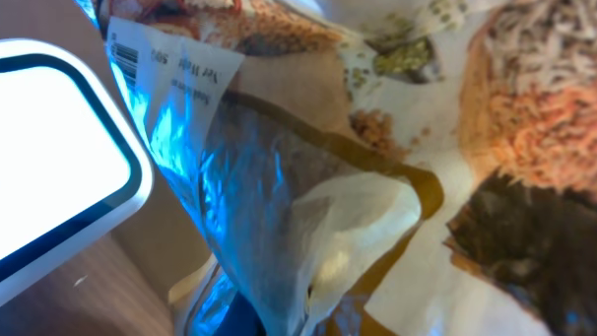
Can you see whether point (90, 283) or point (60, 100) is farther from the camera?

Point (90, 283).

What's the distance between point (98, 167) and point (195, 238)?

Around 12.0 centimeters.

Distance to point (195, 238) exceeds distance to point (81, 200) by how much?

Around 11.4 centimeters.

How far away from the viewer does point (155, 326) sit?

Around 23.0 centimeters.

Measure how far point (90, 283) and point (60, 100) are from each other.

Around 12.4 centimeters.

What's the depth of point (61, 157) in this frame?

Around 13.1 centimeters.

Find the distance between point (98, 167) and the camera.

Around 14.1 centimeters.

